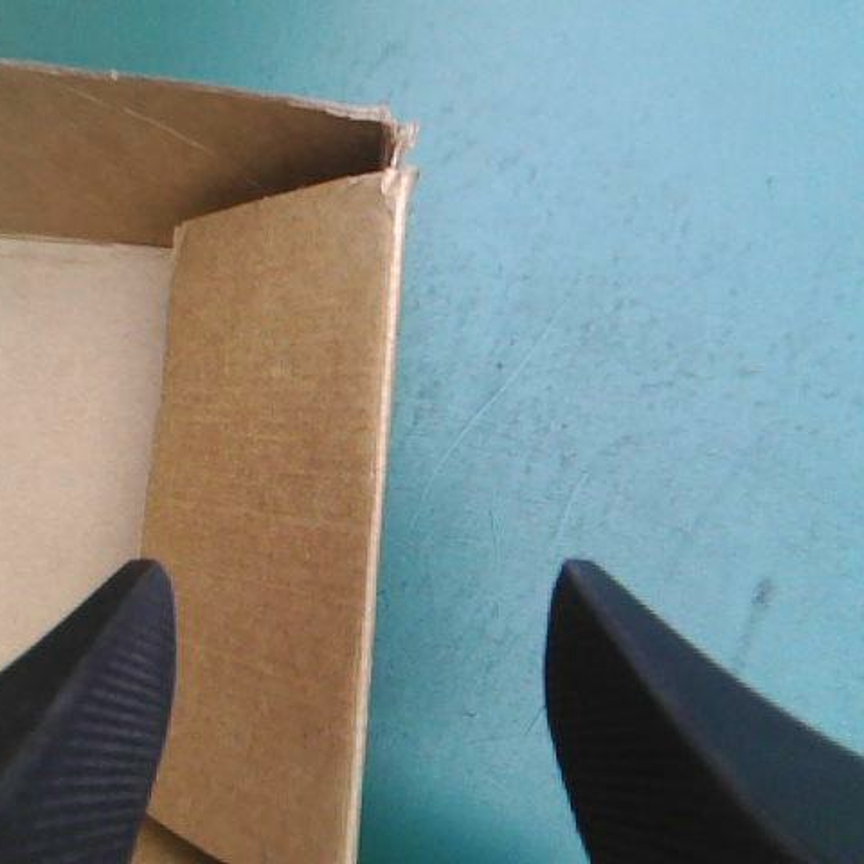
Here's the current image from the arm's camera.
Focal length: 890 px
Distance of the box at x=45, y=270 from the lens? Roughly is fine. Reply in plain English.
From where the picture was taken, the box is about 32 centimetres away.
Sideways move to line up with the box, please. Roughly is fine. Reply in plain English.
To line the gripper up with the box, it needs to move 11 centimetres to the left.
